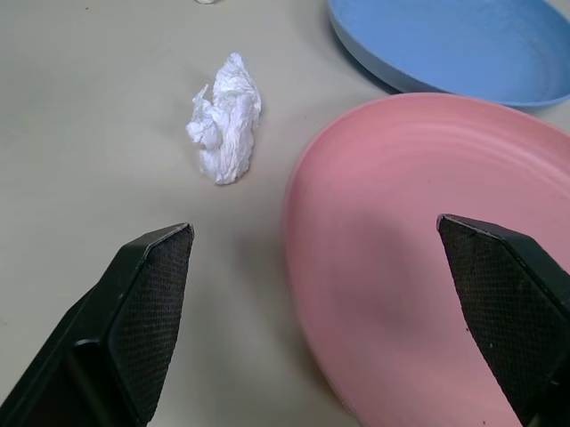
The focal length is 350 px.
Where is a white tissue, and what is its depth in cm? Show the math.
Location: (223, 124)
Opposite edges: (211, 178), (237, 53)
Apparent size = √((237 - 211)² + (178 - 53)²) = 128 px
True size ≈ 6.5 cm
Depth = focal length · true size / apparent size = 350 · 6.5 / 128 = 17.8 cm
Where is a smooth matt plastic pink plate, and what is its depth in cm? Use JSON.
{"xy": [403, 160], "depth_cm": 19.5}
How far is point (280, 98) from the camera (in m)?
0.217
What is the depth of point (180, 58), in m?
0.226
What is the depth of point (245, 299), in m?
0.140
